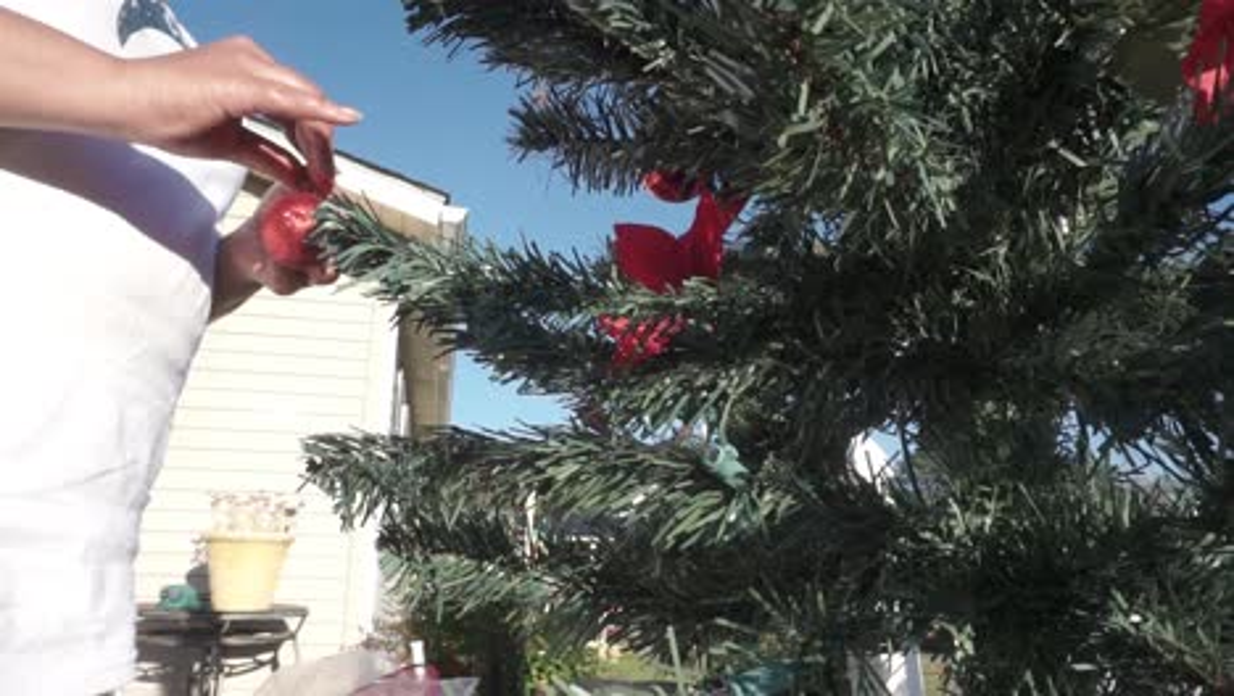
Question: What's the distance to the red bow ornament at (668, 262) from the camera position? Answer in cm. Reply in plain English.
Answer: The distance between the lens and the red bow ornament at (668, 262) is 129.7 centimetres.

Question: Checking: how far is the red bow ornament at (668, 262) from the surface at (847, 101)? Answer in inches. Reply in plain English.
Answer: As the crow flies, the red bow ornament at (668, 262) to the surface at (847, 101) is 12.9 inches.

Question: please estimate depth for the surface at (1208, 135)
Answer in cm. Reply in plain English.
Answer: Seen from the camera, the surface at (1208, 135) lies at a depth of 98.2 centimetres.

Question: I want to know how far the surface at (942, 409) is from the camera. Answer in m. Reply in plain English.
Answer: Seen from the camera, the surface at (942, 409) lies at a depth of 1.152 metres.

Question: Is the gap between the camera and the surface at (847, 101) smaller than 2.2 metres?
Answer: Yes.

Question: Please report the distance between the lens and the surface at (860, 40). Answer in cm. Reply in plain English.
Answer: The estimated depth of the surface at (860, 40) from the camera is 98.2 centimetres.

